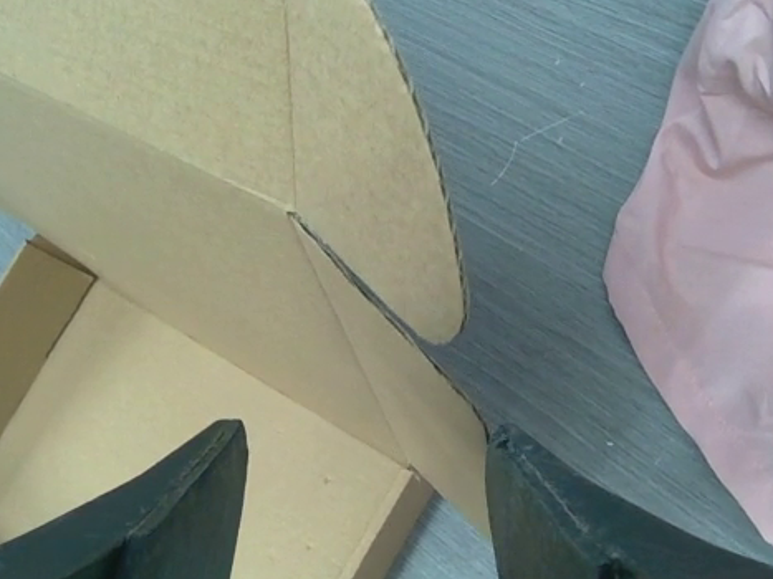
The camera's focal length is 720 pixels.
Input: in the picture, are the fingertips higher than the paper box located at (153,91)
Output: No.
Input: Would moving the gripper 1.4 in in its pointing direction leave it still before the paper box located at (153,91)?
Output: Yes.
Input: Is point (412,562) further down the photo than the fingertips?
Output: Yes.
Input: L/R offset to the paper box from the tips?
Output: Left: 1.7 in.
